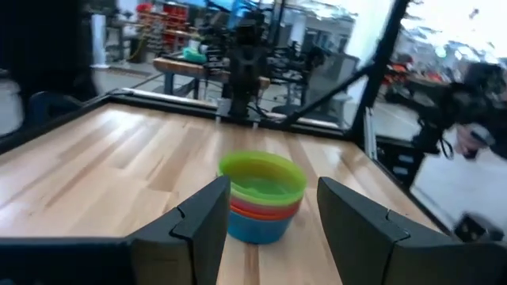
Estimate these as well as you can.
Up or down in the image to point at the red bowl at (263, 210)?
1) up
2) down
2)
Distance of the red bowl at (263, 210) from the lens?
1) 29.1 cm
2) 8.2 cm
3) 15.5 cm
1)
